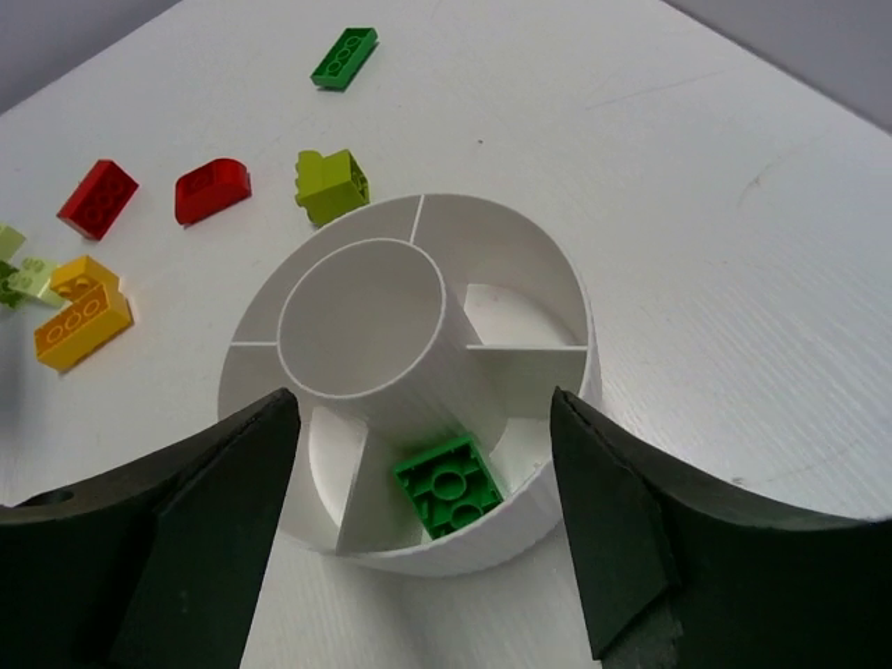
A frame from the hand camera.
[request] Across the image, toward the red lego near (x=98, y=200), which way does the white dish near (x=584, y=350) need to go? Left or right?
[reply] Left
[request] Toward the white dish near (x=584, y=350) in the image: is the red lego near (x=98, y=200) moved up or down?
[reply] Down
[request] in terms of distance from the camera, is the white dish near (x=584, y=350) farther or closer than the red lego near (x=98, y=200)?
[reply] Closer
